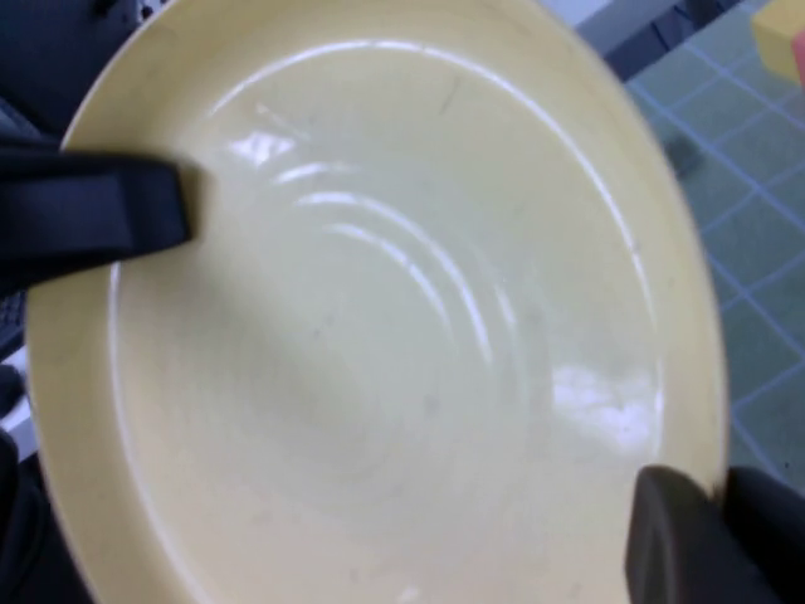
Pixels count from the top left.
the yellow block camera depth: 41.2 cm
